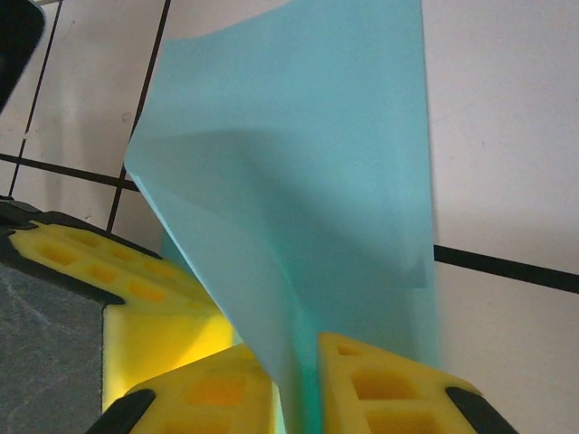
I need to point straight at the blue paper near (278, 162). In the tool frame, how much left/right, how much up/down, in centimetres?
left by 0.6 cm, then up by 3.7 cm
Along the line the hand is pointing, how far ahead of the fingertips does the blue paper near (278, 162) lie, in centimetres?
approximately 4.6 cm
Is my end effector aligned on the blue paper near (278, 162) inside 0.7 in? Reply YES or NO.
NO
